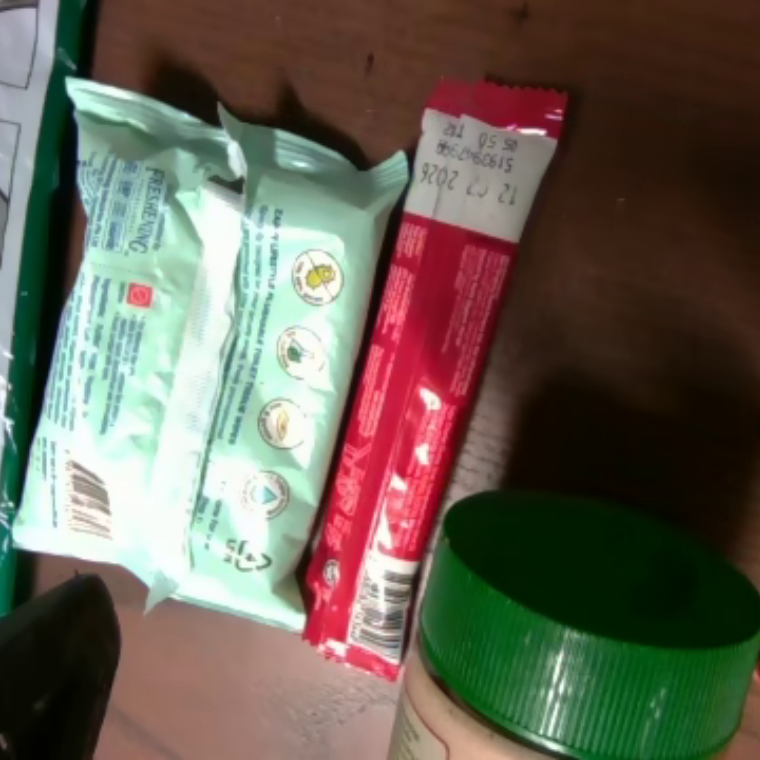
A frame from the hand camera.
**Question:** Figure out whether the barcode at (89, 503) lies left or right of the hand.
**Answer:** Left.

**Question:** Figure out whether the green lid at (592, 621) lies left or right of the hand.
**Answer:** Right.

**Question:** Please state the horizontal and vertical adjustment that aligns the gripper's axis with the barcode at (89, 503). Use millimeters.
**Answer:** To line the gripper up with the barcode at (89, 503) in its own frame, it should move 92mm left and 31mm down.

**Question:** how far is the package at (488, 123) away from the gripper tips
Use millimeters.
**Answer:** Around 112mm, I'd say.

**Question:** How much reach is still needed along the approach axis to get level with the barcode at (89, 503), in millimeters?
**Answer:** That'd be 73mm.

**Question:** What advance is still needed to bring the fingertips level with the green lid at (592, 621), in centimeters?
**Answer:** 1.4cm ahead.

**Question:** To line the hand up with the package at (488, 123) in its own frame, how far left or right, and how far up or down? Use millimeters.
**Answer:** It's 9mm right and 59mm up in the gripper's frame.

